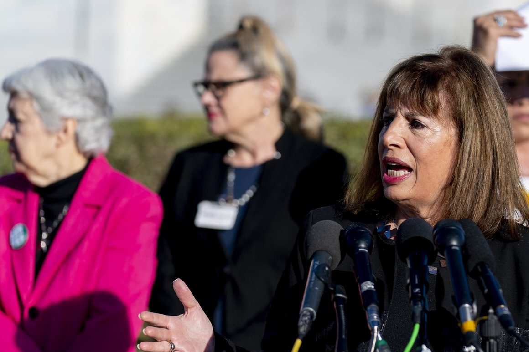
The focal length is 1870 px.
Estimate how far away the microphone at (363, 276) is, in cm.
440.6
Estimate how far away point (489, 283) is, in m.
4.36
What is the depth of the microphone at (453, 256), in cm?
420.7
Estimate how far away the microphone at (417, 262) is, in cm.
448.4
